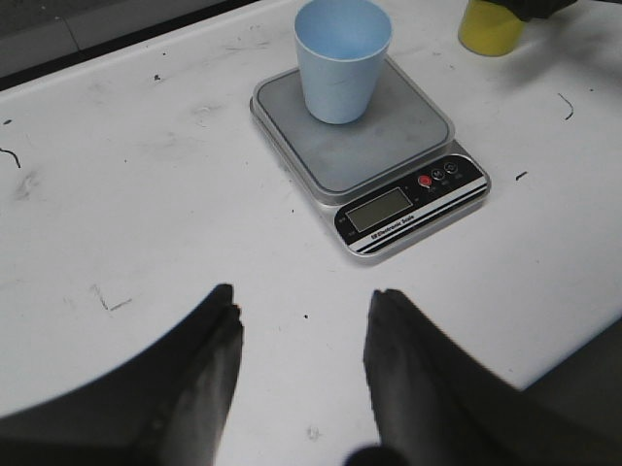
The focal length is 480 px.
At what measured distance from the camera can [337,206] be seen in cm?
39.4

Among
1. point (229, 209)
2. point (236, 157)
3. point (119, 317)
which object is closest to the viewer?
point (119, 317)

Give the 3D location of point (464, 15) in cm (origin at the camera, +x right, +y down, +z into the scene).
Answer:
(16.6, -21.4, 52.3)

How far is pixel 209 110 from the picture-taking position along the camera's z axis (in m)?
0.477

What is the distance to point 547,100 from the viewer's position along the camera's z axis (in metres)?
0.492

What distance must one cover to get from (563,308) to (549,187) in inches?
4.56

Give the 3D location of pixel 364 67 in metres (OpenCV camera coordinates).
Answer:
(0.039, -0.106, 0.353)

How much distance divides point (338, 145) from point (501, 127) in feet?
0.581

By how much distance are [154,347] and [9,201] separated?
406 mm

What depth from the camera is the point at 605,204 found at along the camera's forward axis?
1.403 ft

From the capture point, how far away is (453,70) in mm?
513

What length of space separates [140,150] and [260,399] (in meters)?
0.253

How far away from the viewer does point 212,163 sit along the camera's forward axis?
44.3 cm

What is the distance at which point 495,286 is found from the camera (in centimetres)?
38.4

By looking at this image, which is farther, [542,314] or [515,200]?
[515,200]

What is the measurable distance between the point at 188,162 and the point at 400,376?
0.379 meters

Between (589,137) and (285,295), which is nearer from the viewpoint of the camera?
(285,295)

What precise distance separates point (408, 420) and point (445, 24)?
0.544 m

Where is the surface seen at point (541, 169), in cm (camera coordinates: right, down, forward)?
(21.4, -3.9, 44.6)

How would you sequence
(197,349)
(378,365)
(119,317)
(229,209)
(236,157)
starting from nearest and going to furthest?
(197,349) < (378,365) < (119,317) < (229,209) < (236,157)

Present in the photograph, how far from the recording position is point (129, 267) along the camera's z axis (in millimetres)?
387

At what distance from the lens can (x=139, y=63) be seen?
509 mm

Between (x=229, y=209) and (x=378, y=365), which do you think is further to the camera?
(x=229, y=209)
